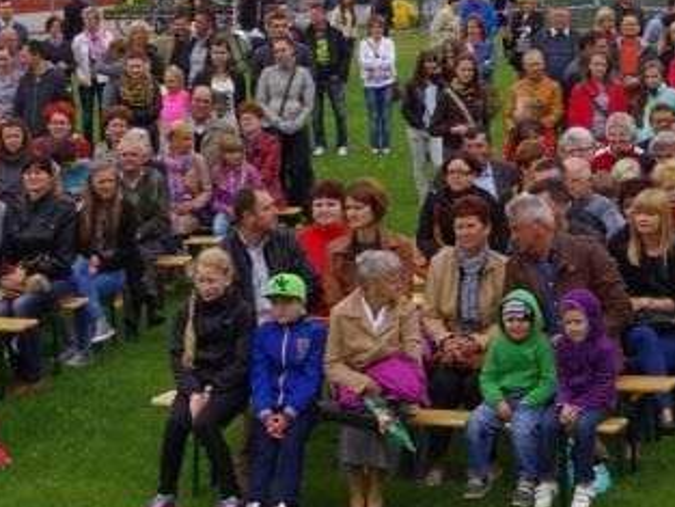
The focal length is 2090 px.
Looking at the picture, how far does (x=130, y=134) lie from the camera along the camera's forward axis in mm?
13928

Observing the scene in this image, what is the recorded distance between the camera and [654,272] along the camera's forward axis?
1140cm

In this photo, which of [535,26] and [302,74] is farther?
[535,26]

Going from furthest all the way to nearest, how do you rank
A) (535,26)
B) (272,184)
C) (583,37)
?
(535,26) > (583,37) > (272,184)

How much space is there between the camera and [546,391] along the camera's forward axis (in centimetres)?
974

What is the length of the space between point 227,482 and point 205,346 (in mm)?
673

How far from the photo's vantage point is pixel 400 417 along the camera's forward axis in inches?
391

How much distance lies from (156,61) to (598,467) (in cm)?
1149

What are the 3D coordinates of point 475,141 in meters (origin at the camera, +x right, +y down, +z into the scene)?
(0.89, -0.73, 13.59)

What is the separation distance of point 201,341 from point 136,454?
50.6 inches

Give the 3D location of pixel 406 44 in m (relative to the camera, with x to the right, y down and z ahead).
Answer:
(1.31, -3.97, 39.59)

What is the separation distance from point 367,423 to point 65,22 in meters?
17.3

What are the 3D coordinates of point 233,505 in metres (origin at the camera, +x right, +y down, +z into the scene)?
(-0.49, 1.20, 9.94)

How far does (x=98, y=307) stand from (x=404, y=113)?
6.01 meters

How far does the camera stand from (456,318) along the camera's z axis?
1071cm

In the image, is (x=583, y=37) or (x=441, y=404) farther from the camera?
(x=583, y=37)

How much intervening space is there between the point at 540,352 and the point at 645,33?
13.9m

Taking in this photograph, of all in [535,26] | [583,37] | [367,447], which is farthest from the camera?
[535,26]

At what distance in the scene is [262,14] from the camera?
93.0 ft

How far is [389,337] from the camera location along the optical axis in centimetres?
1002

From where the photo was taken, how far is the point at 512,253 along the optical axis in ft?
34.8

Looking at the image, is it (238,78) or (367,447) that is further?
(238,78)

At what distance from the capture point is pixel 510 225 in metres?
11.0
